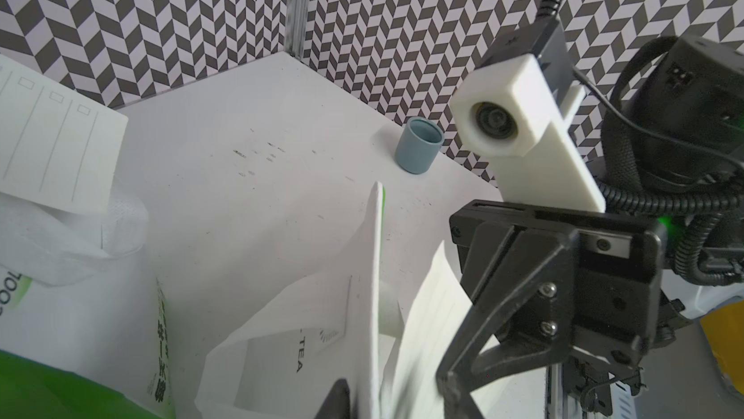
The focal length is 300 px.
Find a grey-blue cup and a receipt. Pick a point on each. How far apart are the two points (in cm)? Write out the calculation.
Grey-blue cup: pixel (418, 151), depth ≈ 53.6 cm
Receipt: pixel (420, 334), depth ≈ 11.6 cm
Gap across the image ≈ 15.6 cm
Depth gap = 53.6 - 11.6 = 42.0 cm
Total distance = √(gap across the image² + depth gap²) = √(15.6² + 42.0²) = 44.8 cm
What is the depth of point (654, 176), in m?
0.174
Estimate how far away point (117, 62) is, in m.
0.412
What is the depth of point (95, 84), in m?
0.401
